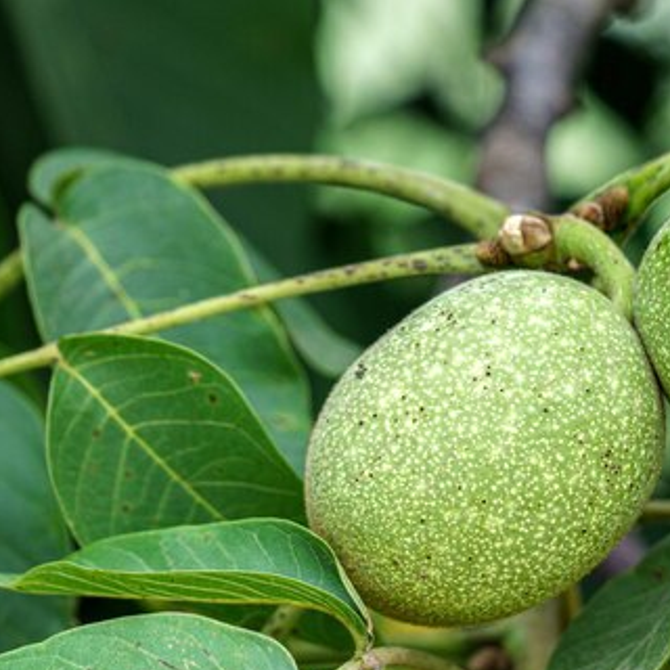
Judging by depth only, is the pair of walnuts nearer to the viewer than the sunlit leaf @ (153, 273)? Yep
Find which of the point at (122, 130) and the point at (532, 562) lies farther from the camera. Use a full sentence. Between the point at (122, 130) and the point at (532, 562), the greater distance from the camera belongs to the point at (122, 130).
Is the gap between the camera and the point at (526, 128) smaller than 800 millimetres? Yep
